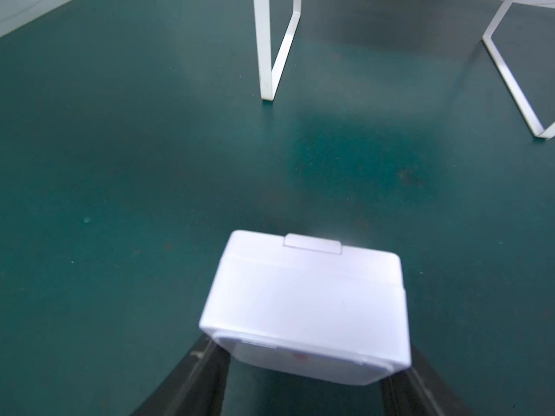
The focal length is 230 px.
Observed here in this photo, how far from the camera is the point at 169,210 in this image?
0.19 m

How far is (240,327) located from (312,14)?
44.7 centimetres

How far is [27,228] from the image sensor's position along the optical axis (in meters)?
0.18

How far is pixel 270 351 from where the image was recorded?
2.97 inches

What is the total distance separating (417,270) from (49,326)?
237mm

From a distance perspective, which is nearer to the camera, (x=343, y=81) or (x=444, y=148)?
(x=444, y=148)

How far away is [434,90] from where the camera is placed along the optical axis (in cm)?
26.6

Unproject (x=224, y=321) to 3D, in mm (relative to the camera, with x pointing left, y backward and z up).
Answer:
(16, -73, -32)

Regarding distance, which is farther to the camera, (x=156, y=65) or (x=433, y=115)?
(x=156, y=65)

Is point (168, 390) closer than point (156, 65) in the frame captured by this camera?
Yes

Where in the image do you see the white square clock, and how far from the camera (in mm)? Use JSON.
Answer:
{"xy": [304, 309], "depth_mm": 72}

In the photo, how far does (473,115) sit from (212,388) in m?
0.33

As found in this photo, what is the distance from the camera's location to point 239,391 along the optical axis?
5.16 inches

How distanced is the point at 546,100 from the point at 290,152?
12.61 inches

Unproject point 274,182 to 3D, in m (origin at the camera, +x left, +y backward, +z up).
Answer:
(0.002, -0.202, 0.020)

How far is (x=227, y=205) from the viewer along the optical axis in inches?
7.54

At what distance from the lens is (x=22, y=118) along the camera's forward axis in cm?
24.5

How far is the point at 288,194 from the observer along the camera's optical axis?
0.20m
